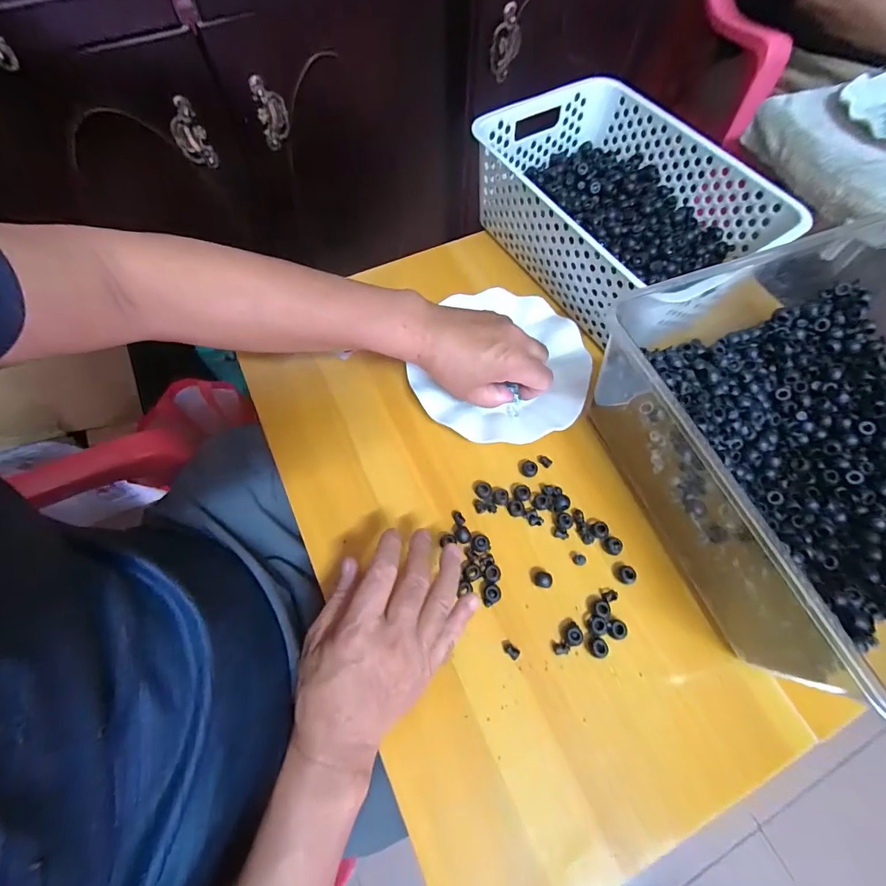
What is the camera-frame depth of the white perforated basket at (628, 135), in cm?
49.5
